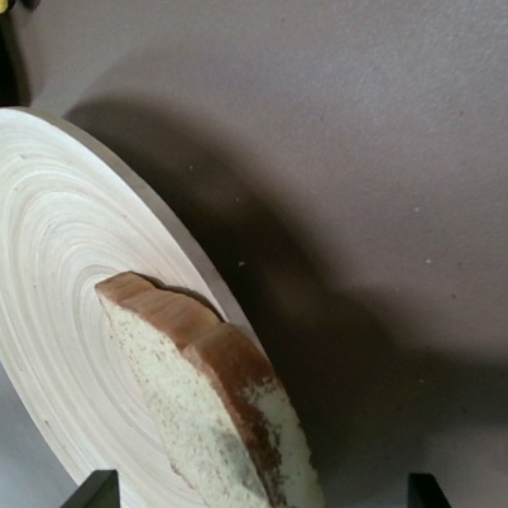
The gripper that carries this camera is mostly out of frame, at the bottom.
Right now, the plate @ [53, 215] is 0.180 metres from the gripper tips.
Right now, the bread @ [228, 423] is 0.034 metres from the gripper tips.
